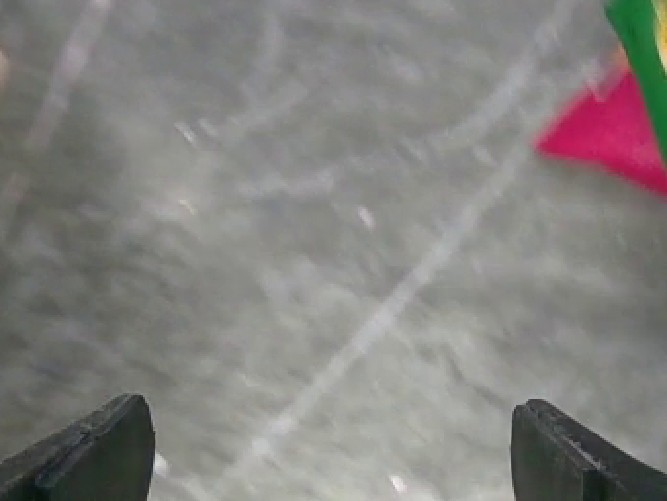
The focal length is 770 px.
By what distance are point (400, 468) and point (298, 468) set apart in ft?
0.131

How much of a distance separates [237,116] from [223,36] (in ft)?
0.136

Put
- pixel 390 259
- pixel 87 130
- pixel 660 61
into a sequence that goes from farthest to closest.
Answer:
1. pixel 87 130
2. pixel 390 259
3. pixel 660 61

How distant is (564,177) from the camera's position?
0.309 metres

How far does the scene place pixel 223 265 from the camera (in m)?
0.328

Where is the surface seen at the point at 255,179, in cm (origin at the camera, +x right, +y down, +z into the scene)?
(-3.3, -3.0, 33.7)

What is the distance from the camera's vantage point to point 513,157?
31.6 cm

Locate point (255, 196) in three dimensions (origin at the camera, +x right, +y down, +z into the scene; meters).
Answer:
(-0.033, -0.022, 0.334)

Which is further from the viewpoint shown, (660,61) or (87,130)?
(87,130)

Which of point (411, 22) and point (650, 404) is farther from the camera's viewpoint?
point (411, 22)

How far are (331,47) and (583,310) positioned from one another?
0.159 meters

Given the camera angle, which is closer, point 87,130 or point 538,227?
point 538,227

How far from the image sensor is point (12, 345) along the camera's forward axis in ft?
1.106

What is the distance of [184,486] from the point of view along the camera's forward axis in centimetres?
30.2

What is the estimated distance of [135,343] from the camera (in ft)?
1.067

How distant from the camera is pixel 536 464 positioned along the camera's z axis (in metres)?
0.124

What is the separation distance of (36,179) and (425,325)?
192mm

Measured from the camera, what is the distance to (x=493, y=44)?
1.094ft

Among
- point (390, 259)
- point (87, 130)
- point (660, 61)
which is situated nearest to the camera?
point (660, 61)

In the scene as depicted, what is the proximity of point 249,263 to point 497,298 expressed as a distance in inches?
4.09

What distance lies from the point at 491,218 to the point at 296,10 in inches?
5.25

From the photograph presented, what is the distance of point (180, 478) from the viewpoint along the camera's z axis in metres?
0.304

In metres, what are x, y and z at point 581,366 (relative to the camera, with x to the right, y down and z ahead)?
(0.094, 0.044, 0.285)
